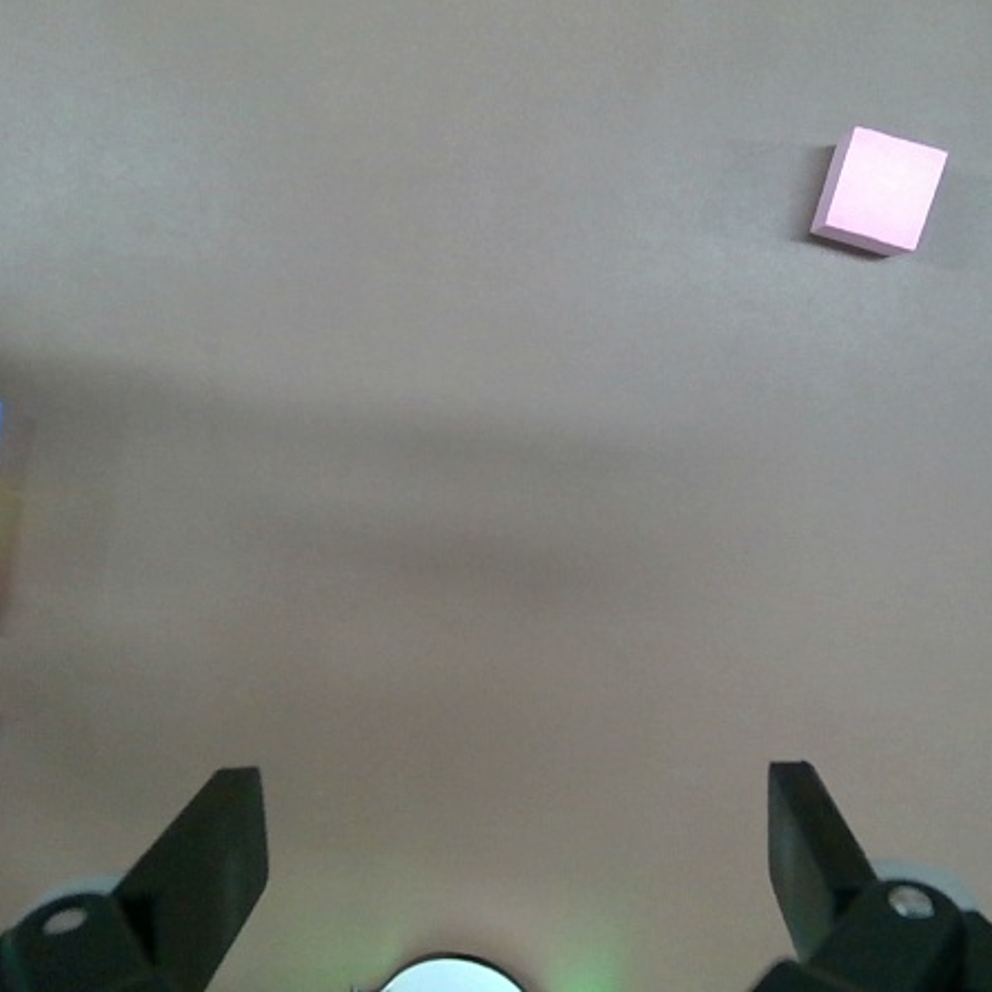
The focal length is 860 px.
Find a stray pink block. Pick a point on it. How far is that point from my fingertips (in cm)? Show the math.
Where the fingertips would meet: pixel (519, 775), depth: about 16.4 cm
Stray pink block: pixel (884, 176), depth: about 53.3 cm
Ahead = object depth - fingertip depth = 53.3 - 16.4 = 36.9 cm
Right of the fingertips: about 20.3 cm
Down from the fingertips: about -23.8 cm
Distance = sqrt(ahead^2 + right^2 + down^2) = sqrt(36.9^2 + 20.3^2 + (-23.8)^2) = 48.4 cm
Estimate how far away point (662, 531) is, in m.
0.642
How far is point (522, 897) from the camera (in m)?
0.705
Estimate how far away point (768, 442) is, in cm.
62.3
